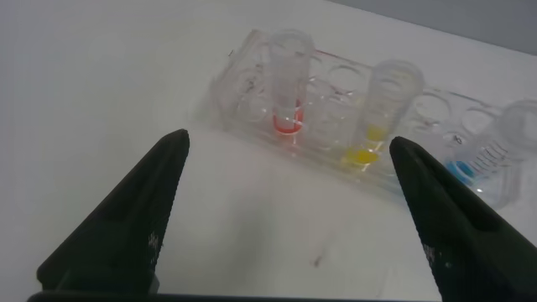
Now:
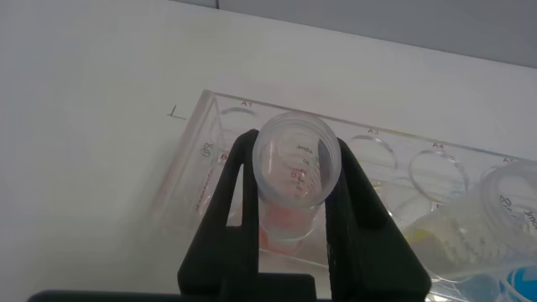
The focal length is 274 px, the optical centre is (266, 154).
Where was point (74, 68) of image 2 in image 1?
[166, 21]
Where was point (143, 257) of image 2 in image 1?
[198, 135]
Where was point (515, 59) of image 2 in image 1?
[505, 45]
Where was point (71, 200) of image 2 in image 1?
[159, 99]
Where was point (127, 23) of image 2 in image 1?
out of view
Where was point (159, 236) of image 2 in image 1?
[209, 125]
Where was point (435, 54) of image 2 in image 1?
[436, 35]
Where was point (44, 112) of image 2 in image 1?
[146, 47]
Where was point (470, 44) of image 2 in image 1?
[466, 28]
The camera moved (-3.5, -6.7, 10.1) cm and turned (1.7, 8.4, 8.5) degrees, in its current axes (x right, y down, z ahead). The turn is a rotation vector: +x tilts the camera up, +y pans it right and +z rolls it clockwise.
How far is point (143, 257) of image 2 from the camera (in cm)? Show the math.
Same point in image 1: (198, 135)
Lens distortion: small
Corrected for the turn = (198, 135) rotated by (-1.7, -8.4, -8.5) degrees = (152, 156)
Disparity in y = 156 - 257 = -101 px
Pixels from centre = 156 - 154 = 2 px
Depth = (focal length * move down - pixels from centre * move ahead) / disparity = (274 * (-6.7) - 2 * 10.1) / (-101) = (-1835.8 - 20.2) / (-101) = -1856 / (-101) = 18.4 cm
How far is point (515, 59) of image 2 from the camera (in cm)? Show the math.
Same point in image 1: (505, 45)
Lens distortion: small
Corrected for the turn = (505, 45) rotated by (-1.7, -8.4, -8.5) degrees = (424, 37)
Disparity in x = 424 - 515 = -91 px
Pixels from centre = 424 - 266 = 158 px
Depth = (focal length * move right - pixels from centre * move ahead) / disparity = (274 * (-3.5) - 158 * 10.1) / (-91) = (-959 - 1595.8) / (-91) = -2554.8 / (-91) = 28.1 cm
